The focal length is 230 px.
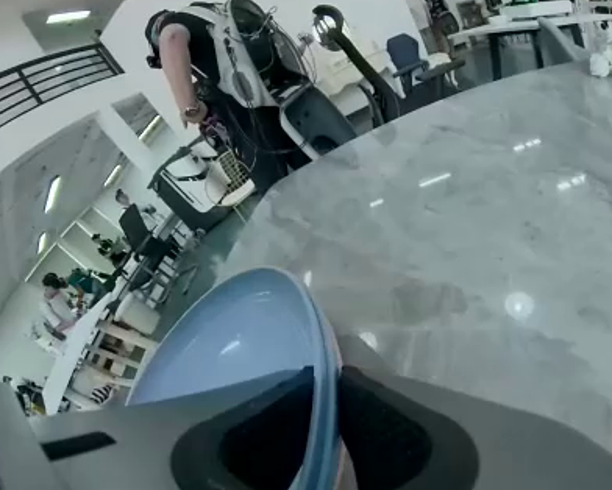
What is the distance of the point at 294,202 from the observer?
391 millimetres

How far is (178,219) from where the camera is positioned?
3.43 metres

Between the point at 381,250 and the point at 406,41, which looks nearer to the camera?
the point at 381,250

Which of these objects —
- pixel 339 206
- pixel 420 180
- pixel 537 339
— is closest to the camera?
pixel 537 339

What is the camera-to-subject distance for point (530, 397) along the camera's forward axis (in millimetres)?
75

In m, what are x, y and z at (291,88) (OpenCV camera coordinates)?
(-0.072, -0.648, 0.882)

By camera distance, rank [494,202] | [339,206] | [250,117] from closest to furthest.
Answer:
[494,202] → [339,206] → [250,117]

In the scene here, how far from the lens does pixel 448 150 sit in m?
0.25

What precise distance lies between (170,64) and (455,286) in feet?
3.43

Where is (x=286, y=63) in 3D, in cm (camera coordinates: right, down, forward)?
(-9.8, -77.4, 87.3)

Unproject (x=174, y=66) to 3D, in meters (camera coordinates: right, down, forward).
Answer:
(-0.483, -0.636, 0.686)

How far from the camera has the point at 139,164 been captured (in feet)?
9.90

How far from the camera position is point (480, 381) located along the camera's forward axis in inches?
3.82

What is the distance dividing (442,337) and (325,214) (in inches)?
8.43

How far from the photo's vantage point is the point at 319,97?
943mm

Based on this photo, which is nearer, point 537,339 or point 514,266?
point 537,339

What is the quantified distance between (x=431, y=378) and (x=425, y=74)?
1.22 m

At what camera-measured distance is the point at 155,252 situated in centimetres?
229.9

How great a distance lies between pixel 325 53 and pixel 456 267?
11.415ft

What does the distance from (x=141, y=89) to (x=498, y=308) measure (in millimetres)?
4757

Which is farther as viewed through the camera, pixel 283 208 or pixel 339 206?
pixel 283 208

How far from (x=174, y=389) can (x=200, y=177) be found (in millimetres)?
3064

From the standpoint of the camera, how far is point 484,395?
0.297 feet
